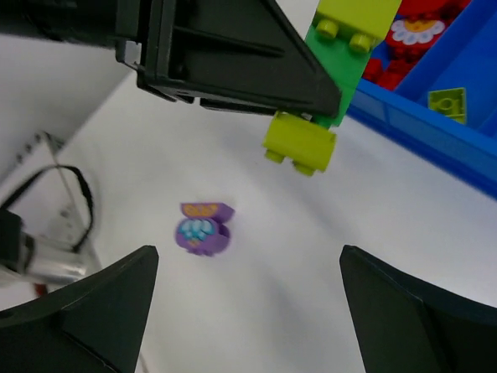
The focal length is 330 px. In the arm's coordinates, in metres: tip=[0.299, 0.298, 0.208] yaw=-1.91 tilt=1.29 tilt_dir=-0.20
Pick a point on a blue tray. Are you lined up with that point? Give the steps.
Blue tray: pixel (469, 58)
Where the gripper would land if lowered straight down: (342, 303)
Gap right in the image ≈ 0.165 m
Gap up in the image ≈ 0.239 m
Image right, in the arm's axes = (cos(yaw), sin(yaw)) = (cos(-1.91), sin(-1.91)) = (-0.333, -0.943)
Image up, in the arm's axes = (-sin(yaw), cos(yaw)) = (0.943, -0.333)
Move = gap right · image right + gap up · image up = 0.165 · (-0.333, -0.943) + 0.239 · (0.943, -0.333) = (0.170, -0.235) m
Target = tip + move = (0.299, 0.298) + (0.170, -0.235) = (0.469, 0.063) m
Distance to move = √(0.170² + (-0.235)²) = 0.290 m
Lined up (within 0.02 m)? 0.290 ≥ 0.02, so no
